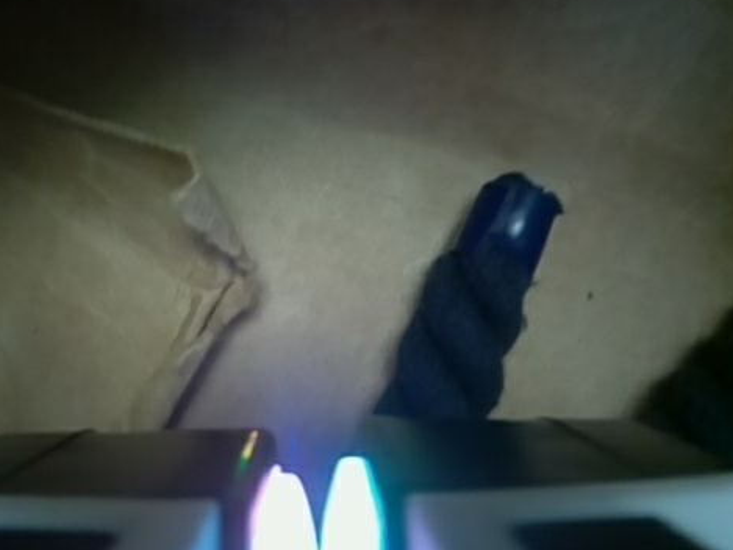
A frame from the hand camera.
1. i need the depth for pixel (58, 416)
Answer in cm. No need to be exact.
7
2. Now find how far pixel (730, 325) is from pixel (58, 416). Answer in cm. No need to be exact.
11
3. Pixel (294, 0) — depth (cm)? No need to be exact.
8
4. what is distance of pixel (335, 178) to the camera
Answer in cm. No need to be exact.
9
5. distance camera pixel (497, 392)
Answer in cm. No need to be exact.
9
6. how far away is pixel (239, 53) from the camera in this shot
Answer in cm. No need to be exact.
8
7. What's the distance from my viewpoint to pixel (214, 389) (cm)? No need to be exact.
8
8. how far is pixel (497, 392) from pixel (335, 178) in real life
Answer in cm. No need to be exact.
4
